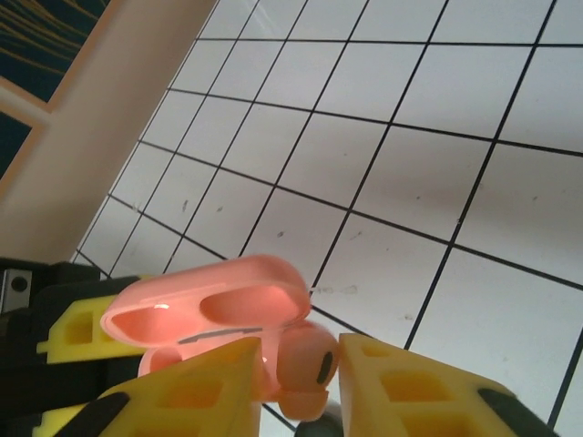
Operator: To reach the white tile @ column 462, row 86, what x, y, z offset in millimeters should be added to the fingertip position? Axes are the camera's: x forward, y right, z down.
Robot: (250, 162, -165)
